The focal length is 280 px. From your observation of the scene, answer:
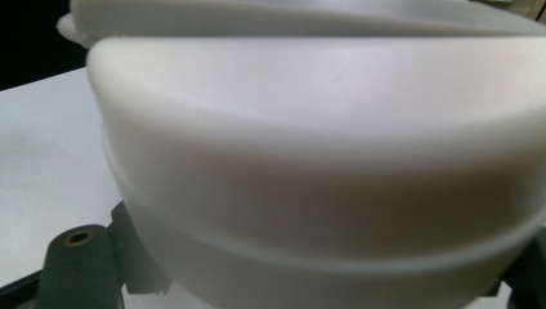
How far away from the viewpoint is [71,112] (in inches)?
11.23

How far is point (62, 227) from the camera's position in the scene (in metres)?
0.174

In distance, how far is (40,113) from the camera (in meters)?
0.284

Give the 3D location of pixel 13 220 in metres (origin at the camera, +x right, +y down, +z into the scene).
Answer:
(-0.166, 0.043, 0.178)

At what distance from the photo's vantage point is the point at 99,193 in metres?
0.196

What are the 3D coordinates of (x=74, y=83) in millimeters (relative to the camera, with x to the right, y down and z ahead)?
(-246, -88, 345)

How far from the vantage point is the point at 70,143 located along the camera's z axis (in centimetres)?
24.3

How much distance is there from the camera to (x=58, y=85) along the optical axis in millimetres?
339

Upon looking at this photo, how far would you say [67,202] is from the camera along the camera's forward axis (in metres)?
0.189

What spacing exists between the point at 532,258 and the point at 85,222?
211 mm

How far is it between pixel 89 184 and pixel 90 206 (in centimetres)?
2.4

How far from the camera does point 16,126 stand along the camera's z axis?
0.266 m

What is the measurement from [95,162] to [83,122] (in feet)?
0.245

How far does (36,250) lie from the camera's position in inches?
6.35

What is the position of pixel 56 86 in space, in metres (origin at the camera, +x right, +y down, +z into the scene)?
(-0.263, -0.082, 0.337)
